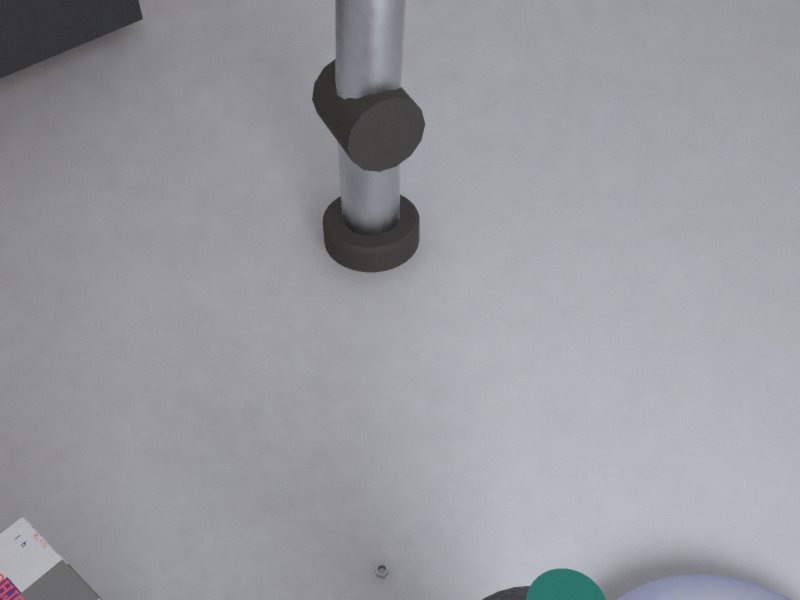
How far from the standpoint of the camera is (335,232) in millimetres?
859

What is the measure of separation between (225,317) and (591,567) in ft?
1.334

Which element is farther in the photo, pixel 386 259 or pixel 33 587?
pixel 386 259

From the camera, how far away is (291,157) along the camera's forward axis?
39.33 inches

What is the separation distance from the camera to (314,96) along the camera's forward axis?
790 mm

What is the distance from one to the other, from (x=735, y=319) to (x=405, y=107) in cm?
37.9

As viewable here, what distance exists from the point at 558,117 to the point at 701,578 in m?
0.606

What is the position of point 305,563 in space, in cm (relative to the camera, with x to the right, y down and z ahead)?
(-7.2, 20.2, 65.4)

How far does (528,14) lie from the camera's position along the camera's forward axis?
48.29 inches

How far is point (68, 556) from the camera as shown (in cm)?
65.8

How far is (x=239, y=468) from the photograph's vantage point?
71.2 cm

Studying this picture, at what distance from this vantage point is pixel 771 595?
61.9 cm

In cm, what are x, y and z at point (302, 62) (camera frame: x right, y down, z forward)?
(-13.0, -31.7, 113.9)

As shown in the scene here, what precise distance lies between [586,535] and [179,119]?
2.285ft

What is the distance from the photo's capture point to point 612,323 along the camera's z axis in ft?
2.697

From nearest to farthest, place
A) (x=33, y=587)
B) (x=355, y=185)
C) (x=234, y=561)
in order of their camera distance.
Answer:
(x=33, y=587)
(x=234, y=561)
(x=355, y=185)

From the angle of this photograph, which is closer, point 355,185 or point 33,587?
point 33,587

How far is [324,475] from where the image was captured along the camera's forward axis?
0.707 m

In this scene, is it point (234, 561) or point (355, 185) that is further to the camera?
point (355, 185)

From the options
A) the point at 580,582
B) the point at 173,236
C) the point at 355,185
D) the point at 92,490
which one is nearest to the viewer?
the point at 580,582

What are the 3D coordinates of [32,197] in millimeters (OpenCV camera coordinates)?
(-409, -114, 950)

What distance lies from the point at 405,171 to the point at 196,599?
1.742 feet

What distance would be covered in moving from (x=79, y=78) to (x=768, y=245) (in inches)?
34.05
